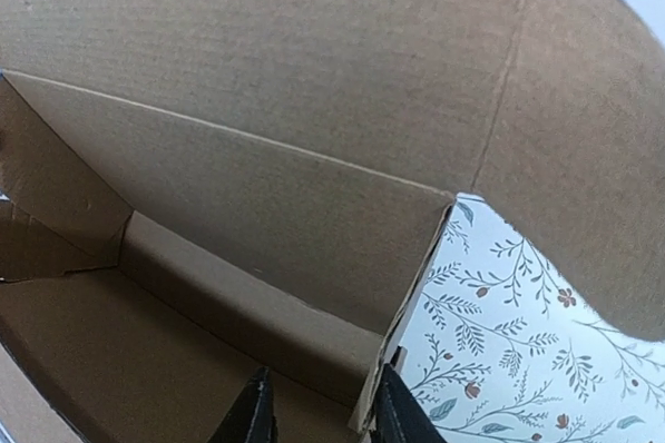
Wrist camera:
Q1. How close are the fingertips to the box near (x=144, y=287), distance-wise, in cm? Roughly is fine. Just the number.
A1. 26

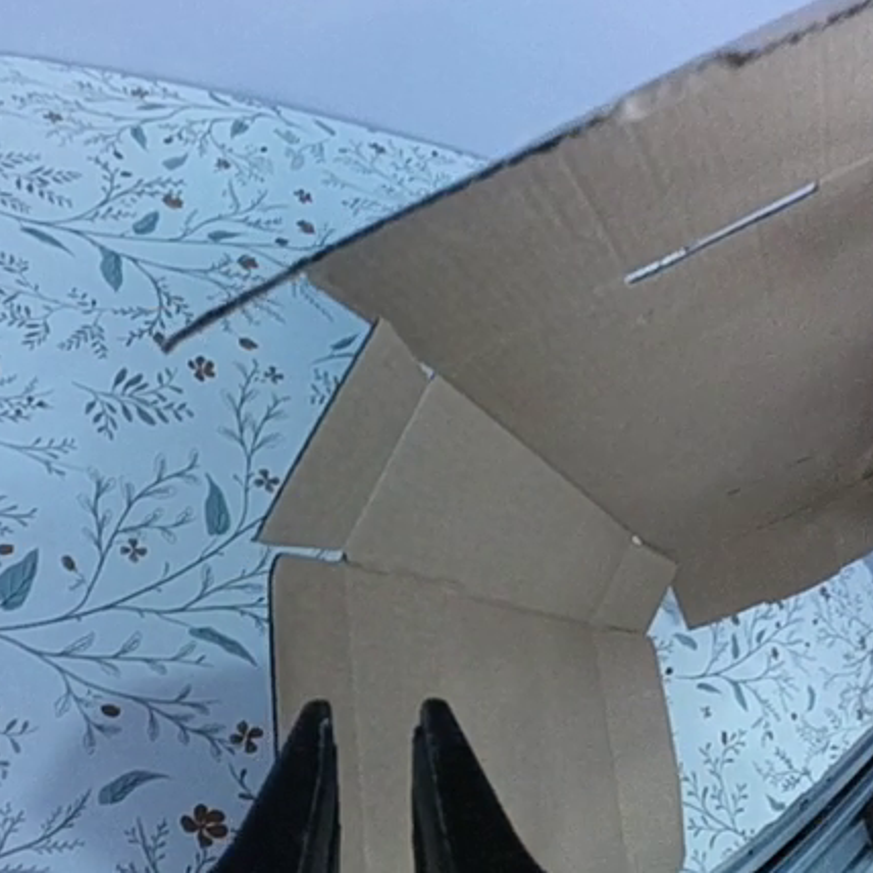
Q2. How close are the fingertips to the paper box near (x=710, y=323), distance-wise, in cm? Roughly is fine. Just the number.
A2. 17

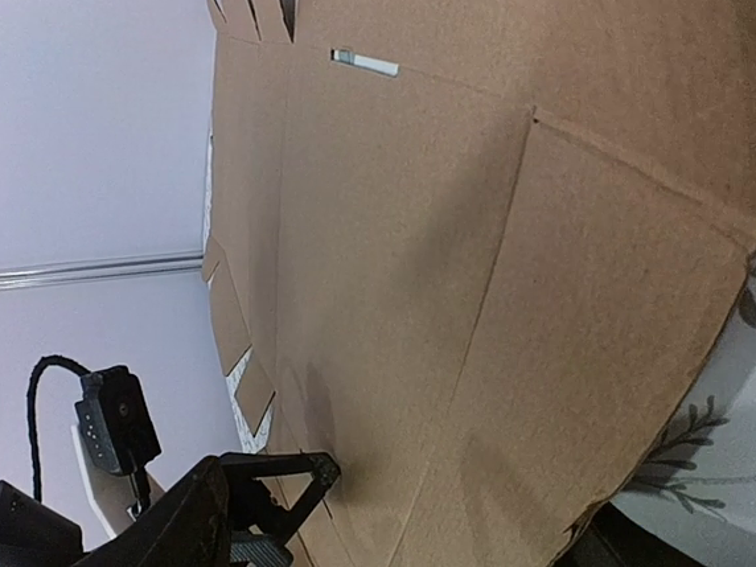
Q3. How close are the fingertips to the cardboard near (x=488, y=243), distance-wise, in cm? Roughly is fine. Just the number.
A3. 6

